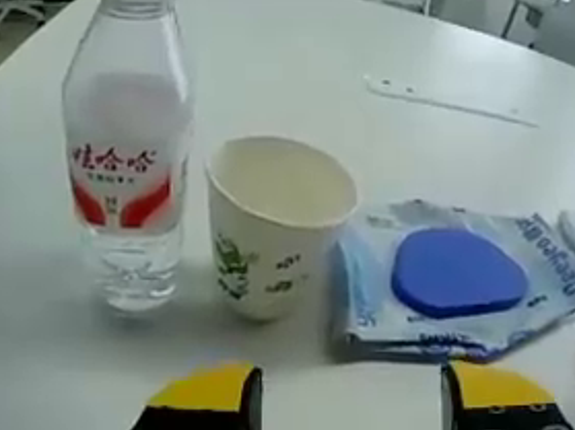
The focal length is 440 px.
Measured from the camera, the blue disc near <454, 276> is 285mm away.
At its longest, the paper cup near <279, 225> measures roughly 93mm.
